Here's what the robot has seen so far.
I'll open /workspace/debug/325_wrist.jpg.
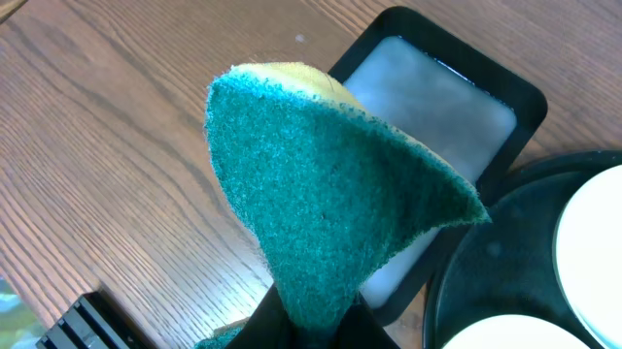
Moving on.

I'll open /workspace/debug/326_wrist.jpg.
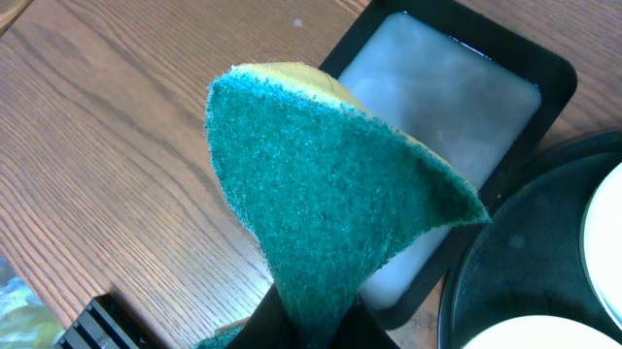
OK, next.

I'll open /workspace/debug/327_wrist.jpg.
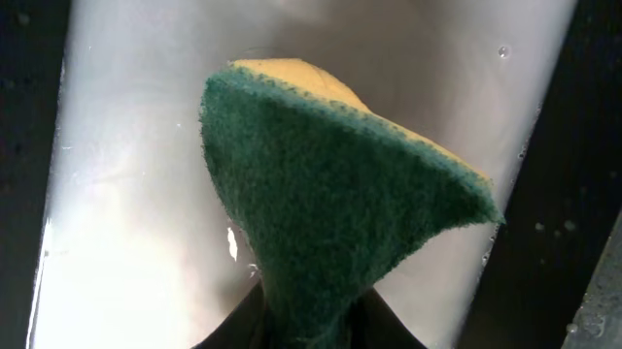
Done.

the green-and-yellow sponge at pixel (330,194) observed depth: 2.5 inches.
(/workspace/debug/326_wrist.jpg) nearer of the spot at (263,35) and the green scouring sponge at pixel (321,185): The green scouring sponge at pixel (321,185).
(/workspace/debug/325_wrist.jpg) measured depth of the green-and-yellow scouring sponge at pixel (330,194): 2.5 inches.
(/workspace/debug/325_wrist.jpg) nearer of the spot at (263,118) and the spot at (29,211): The spot at (263,118).
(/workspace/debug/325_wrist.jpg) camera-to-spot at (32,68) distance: 15.1 inches.
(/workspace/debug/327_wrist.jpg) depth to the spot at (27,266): 4.5 inches.
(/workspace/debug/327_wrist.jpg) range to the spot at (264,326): 2.7 inches.
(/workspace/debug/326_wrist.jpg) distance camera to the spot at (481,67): 11.8 inches.
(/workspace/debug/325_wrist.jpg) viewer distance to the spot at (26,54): 15.3 inches.
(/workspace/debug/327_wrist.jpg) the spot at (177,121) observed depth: 4.6 inches.
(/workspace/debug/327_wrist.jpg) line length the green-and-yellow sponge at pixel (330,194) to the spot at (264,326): 1.3 inches.
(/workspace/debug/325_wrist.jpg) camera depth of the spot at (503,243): 11.8 inches.
